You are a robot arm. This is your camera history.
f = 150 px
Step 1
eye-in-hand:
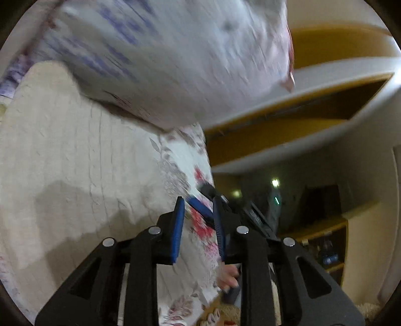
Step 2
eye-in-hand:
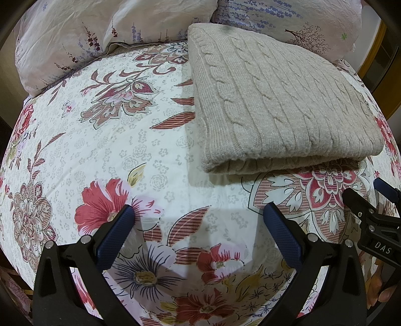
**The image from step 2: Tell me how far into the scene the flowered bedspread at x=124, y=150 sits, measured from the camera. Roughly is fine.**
11 cm.

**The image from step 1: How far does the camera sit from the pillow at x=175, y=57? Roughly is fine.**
15 cm.

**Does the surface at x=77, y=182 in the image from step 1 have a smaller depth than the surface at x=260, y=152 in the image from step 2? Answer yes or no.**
No.

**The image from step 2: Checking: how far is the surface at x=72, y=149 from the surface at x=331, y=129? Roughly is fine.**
22 cm.

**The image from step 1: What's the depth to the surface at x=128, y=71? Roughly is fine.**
15 cm.

